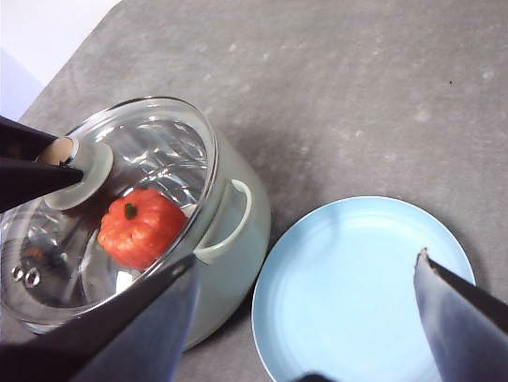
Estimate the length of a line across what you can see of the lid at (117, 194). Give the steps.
Actual span ≈ 23.4 cm
Edge pixels: (18, 317), (190, 105)
Apparent span = √((190 - 18)² + (317 - 105)²) = 273 px
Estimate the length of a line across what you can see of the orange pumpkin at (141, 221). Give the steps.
Actual span ≈ 7.3 cm
Edge pixels: (113, 258), (162, 196)
Apparent span = √((162 - 113)² + (258 - 196)²) = 79 px
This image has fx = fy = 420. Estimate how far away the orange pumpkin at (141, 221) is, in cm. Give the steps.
Depth = focal length · actual span / apparent span = 420 · 7.3 / 79 = 38.8 cm
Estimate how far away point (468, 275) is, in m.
0.350
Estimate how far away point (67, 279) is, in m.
0.415
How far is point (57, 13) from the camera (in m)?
1.055
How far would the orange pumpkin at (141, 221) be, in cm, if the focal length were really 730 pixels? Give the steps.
Depth = focal length · actual span / apparent span = 730 · 7.3 / 79 = 67.5 cm
